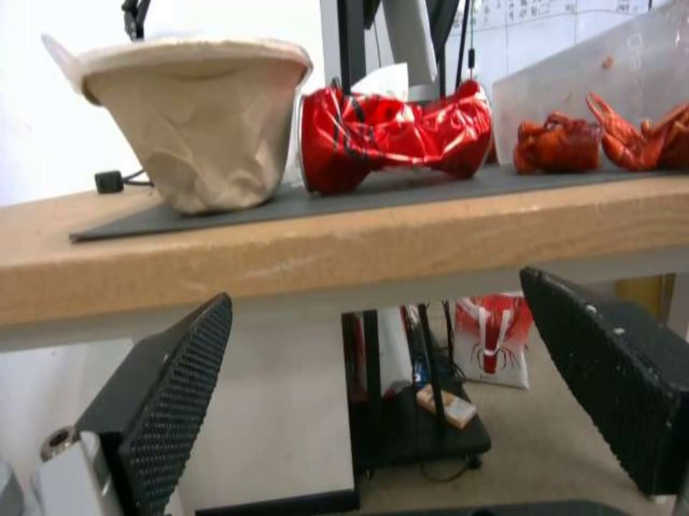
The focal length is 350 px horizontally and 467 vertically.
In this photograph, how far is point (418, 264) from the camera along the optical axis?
15.8cm

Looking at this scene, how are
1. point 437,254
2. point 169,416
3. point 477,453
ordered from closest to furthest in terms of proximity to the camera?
point 169,416 → point 437,254 → point 477,453

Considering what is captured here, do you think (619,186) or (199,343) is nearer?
(199,343)

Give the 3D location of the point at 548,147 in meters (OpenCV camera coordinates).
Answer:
(0.130, -0.057, 0.225)

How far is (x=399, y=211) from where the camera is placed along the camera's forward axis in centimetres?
16.9

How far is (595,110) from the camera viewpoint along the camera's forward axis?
239mm

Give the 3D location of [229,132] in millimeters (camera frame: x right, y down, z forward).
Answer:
(-63, -53, 188)

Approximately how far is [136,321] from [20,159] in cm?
88.1

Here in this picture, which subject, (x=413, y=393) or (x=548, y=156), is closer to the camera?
(x=548, y=156)

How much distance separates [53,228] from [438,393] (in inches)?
39.47

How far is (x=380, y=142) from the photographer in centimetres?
22.6

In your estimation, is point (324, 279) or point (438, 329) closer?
point (324, 279)

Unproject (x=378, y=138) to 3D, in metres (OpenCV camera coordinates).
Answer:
(0.021, -0.062, 0.229)

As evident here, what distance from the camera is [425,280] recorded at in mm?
164

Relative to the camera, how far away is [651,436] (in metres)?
0.068

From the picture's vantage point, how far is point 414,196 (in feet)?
0.659

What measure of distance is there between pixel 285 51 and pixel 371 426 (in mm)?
1006

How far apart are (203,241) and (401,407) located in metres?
1.128

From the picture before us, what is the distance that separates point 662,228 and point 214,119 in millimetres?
216

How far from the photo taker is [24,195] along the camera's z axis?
2.541 ft

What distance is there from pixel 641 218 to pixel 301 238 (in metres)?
0.152

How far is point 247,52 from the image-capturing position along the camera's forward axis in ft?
0.532

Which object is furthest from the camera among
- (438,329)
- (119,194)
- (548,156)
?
(438,329)
